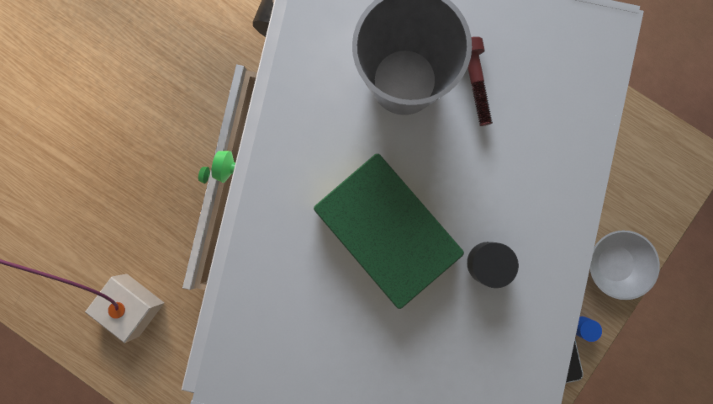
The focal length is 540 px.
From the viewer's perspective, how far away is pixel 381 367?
0.40m

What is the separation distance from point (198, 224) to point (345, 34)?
493 mm

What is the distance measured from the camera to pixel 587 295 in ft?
2.91

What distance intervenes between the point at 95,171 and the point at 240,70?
323 millimetres

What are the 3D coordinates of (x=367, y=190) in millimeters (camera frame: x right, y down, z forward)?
(7, -8, 377)

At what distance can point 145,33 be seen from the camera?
93.2 centimetres

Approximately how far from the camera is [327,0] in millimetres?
411

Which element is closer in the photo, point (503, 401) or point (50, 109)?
point (503, 401)

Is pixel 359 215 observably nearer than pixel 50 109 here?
Yes

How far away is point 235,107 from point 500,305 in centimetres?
56.9

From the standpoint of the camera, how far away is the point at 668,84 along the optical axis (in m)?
1.66

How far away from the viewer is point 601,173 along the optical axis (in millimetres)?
398

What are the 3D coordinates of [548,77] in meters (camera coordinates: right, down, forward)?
(0.143, -0.093, 0.402)

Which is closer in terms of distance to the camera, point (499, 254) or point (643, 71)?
point (499, 254)

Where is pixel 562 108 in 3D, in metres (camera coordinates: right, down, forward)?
(0.152, -0.069, 0.401)

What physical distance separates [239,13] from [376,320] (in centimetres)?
70.5

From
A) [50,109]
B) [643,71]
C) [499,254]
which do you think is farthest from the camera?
[643,71]

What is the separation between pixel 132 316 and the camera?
0.85 meters

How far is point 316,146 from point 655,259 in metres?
0.69

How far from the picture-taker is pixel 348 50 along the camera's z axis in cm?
40.8

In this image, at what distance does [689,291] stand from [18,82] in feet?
5.88

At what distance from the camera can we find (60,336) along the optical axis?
91.1cm

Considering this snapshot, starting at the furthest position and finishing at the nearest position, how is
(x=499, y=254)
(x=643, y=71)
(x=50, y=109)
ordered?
1. (x=643, y=71)
2. (x=50, y=109)
3. (x=499, y=254)
